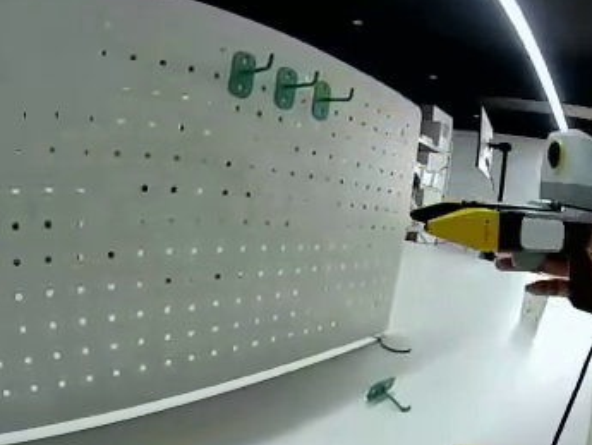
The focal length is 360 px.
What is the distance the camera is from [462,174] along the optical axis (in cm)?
488.2

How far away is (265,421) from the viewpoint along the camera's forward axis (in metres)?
0.307

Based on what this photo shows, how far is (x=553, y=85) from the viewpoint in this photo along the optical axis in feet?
9.799

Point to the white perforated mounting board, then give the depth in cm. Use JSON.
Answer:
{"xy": [96, 212], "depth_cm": 24.6}

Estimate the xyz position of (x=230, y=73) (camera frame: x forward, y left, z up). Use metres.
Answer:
(0.305, 0.058, 0.136)

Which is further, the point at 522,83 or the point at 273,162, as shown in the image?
the point at 522,83

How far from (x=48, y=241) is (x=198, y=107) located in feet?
0.524

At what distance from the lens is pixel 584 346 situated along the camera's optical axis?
1.941 feet

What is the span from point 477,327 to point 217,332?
568 mm

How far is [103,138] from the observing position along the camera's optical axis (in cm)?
24.2

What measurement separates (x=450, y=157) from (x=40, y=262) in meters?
5.344

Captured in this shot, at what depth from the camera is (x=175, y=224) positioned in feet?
0.966

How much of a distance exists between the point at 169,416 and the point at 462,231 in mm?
299

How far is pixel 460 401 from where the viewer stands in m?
0.368

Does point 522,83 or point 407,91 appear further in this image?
point 407,91

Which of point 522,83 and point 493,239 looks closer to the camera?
point 493,239

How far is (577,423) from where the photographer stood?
303mm

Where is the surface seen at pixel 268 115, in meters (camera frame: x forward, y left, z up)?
(0.341, 0.026, 0.103)
